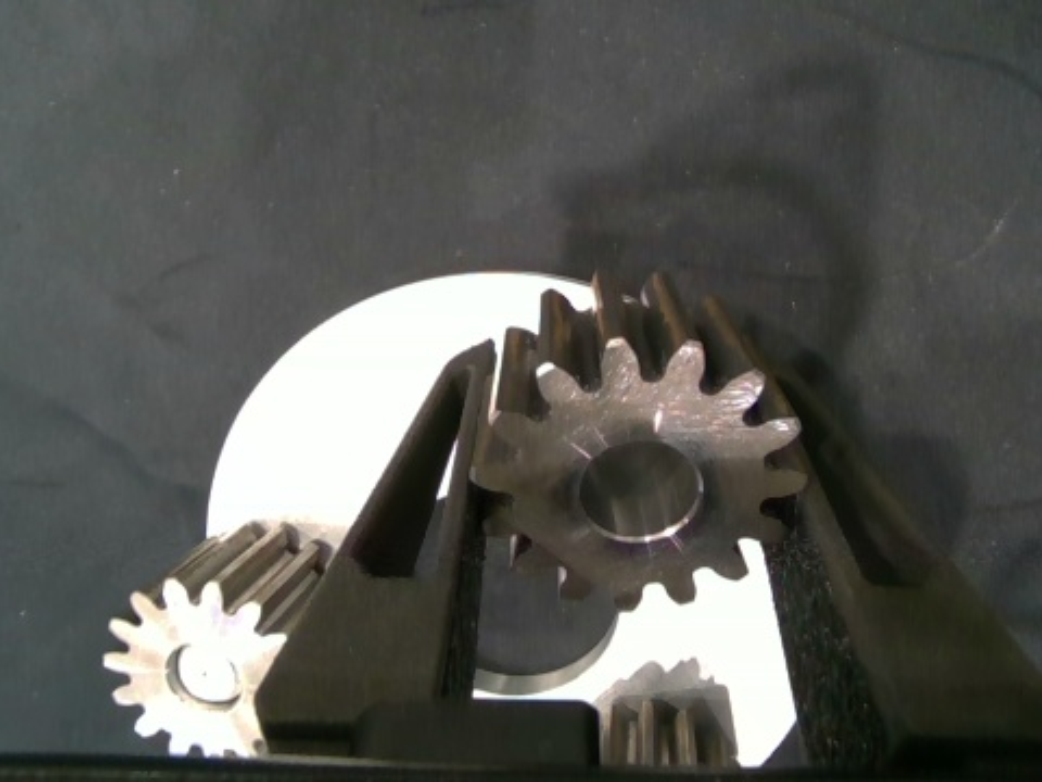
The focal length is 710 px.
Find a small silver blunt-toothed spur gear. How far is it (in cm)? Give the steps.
Pixel: (630, 452)
Opposite edges: (493, 406), (803, 482)
Size in the image = sqrt((803 - 493)^2 + (482 - 406)^2) = 319 px
Real size ≈ 4.1 cm
Depth = focal length * real size / size in the image = 710 * 4.1 / 319 = 9.1 cm
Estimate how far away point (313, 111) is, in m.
0.14
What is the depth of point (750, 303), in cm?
13.7
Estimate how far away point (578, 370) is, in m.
0.09
